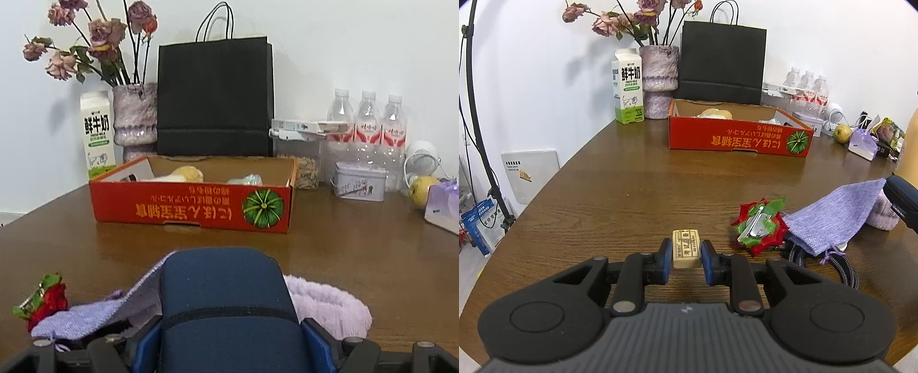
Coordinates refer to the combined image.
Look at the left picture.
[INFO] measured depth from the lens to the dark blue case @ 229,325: 113 mm
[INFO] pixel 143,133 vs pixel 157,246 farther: pixel 143,133
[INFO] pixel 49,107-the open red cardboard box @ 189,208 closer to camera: the open red cardboard box @ 189,208
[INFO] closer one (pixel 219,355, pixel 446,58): pixel 219,355
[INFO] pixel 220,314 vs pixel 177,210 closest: pixel 220,314
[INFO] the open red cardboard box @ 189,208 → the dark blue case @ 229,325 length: 378 mm
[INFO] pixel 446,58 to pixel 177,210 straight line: 705 mm
